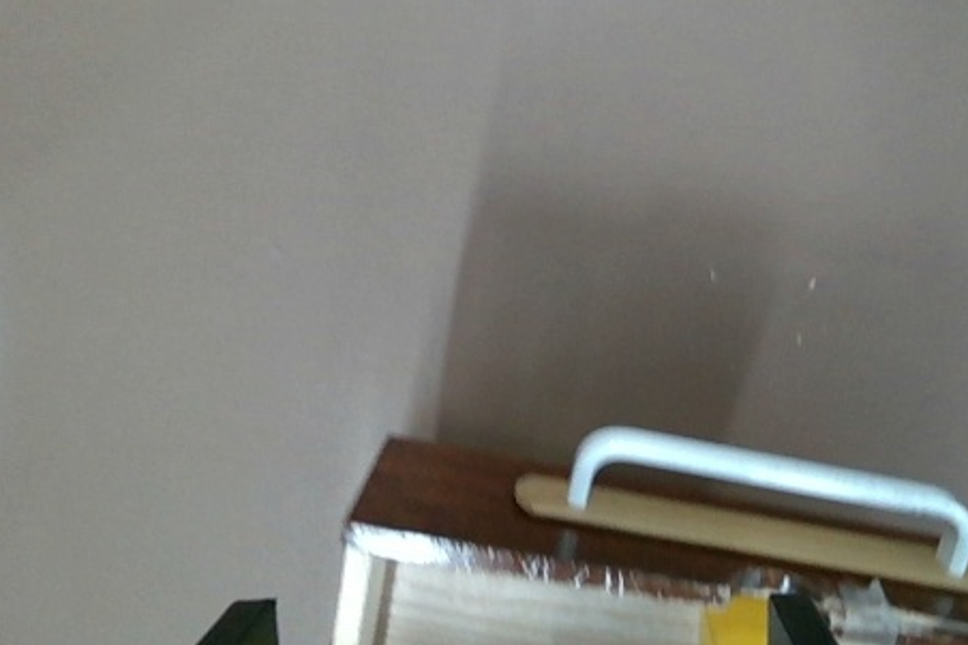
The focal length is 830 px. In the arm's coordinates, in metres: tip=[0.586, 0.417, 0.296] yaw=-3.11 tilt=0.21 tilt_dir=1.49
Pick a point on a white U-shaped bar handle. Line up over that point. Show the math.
White U-shaped bar handle: at (735, 466)
Where the gripper would land: (568, 246)
Offset right in the image ≈ 0.068 m
Offset up in the image ≈ -0.051 m
Image right, in the arm's axes = (cos(yaw), sin(yaw)) = (cos(-3.11), sin(-3.11)) = (-1.000, -0.032)
Image up, in the arm's axes = (-sin(yaw), cos(yaw)) = (0.032, -1.000)
Move = offset right × image right + offset up × image up = 0.068 × (-1.000, -0.032) + (-0.051) × (0.032, -1.000) = (-0.070, 0.049) m
New position = tip + move = (0.586, 0.417) + (-0.070, 0.049) = (0.516, 0.466) m
Distance to move = √((-0.070)² + 0.049²) = 0.085 m
Lined up before the move (within 0.02 m)? 0.085 ≥ 0.02, so no
